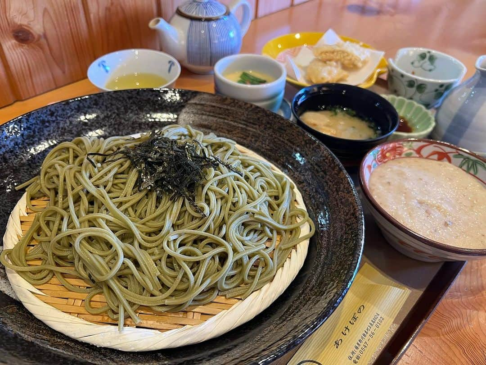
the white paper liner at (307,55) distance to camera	574 millimeters
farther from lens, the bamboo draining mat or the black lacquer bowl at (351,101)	the black lacquer bowl
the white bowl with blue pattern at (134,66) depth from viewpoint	500 millimeters
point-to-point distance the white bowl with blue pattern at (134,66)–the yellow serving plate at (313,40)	265 millimeters
